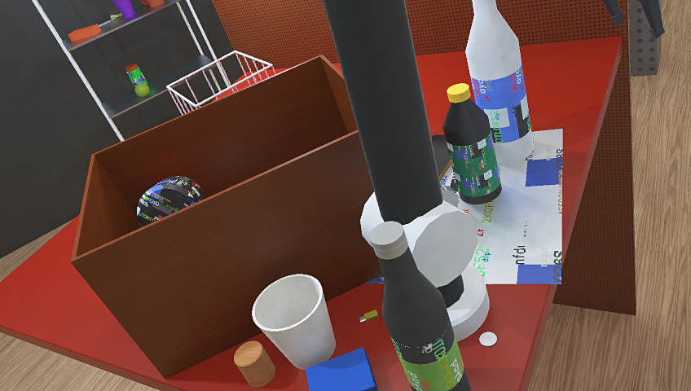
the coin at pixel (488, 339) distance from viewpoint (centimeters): 63.0
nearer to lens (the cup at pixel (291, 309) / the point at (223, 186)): cup at pixel (291, 309)
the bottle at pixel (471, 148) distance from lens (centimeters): 77.1
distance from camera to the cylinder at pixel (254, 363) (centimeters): 65.7
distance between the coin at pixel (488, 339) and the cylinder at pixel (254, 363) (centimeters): 27.5
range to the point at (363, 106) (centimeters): 50.7
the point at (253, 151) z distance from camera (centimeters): 94.6
